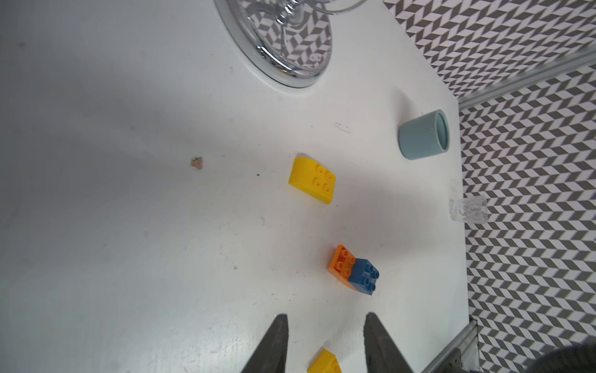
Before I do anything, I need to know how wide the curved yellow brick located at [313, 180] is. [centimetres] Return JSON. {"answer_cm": 3.8}
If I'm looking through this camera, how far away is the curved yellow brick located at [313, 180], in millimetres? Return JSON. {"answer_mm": 251}
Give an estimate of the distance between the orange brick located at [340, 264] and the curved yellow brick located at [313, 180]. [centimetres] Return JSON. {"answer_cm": 10.7}
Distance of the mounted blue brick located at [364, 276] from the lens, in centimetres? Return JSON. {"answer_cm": 27.1}
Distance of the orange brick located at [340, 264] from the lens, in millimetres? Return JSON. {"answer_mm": 271}
